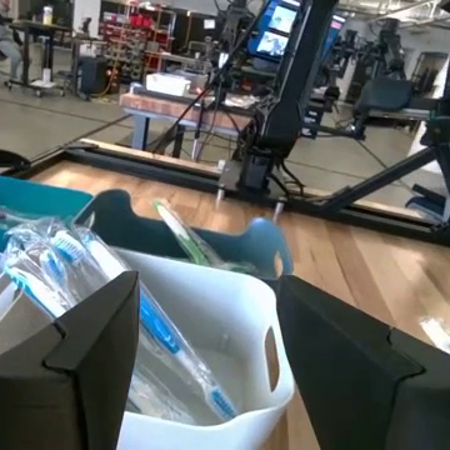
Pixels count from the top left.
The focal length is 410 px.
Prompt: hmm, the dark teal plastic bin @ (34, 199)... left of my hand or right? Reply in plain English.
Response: Aligning the TCP with the dark teal plastic bin @ (34, 199) requires a shift to the left.

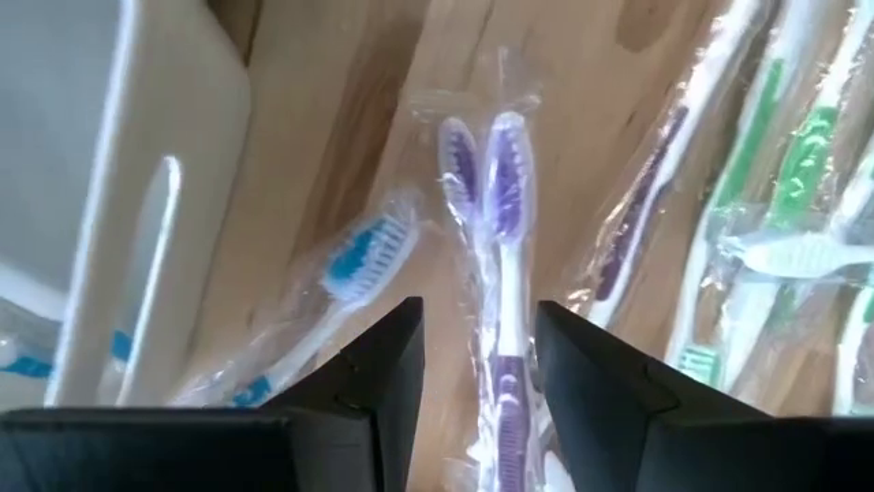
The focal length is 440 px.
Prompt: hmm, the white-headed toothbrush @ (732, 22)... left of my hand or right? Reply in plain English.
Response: Aligning the TCP with the white-headed toothbrush @ (732, 22) requires a shift to the right.

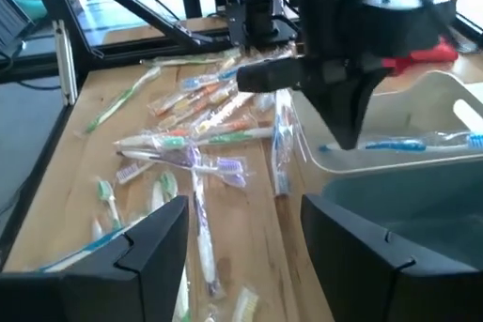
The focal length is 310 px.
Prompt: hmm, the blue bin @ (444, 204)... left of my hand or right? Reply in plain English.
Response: Aligning the TCP with the blue bin @ (444, 204) requires a shift to the right.

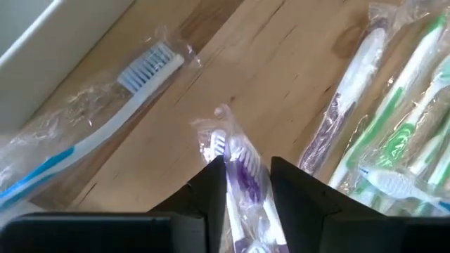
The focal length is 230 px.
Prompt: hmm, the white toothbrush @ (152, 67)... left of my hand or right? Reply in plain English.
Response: Aligning the TCP with the white toothbrush @ (152, 67) requires a shift to the left.

